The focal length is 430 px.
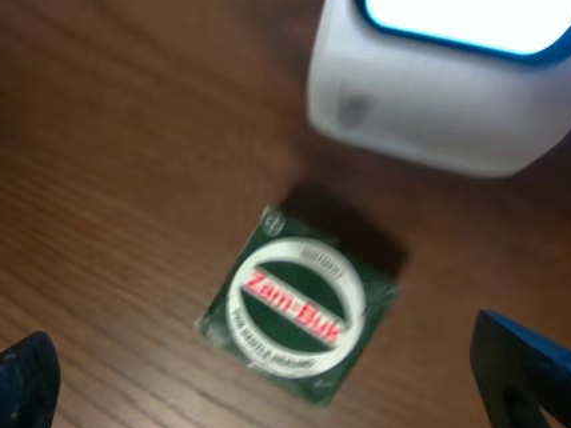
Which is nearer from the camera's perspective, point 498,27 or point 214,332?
point 498,27

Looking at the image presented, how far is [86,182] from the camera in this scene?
0.725 feet

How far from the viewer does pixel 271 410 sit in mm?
203

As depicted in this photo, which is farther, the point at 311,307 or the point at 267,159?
the point at 267,159

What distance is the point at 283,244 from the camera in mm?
182

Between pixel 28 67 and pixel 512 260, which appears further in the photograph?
pixel 28 67

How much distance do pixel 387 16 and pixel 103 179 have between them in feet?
0.52

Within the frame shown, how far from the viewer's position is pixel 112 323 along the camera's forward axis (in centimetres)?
21.5

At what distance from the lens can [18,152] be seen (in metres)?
0.23

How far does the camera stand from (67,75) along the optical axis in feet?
0.74

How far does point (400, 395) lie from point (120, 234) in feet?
0.50

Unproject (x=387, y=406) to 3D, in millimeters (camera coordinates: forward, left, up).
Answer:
(198, -45, -85)

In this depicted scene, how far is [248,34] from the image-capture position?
21.5cm

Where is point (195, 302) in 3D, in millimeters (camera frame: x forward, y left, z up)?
(210, 44, -43)

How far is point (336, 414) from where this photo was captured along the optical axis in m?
0.20

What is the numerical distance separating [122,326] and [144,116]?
0.11 meters

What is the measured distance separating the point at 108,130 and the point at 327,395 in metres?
0.17
